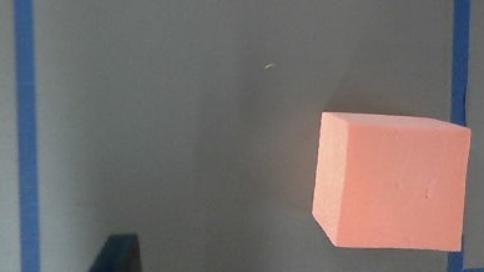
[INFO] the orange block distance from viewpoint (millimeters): 272
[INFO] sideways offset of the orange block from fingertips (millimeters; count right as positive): +41
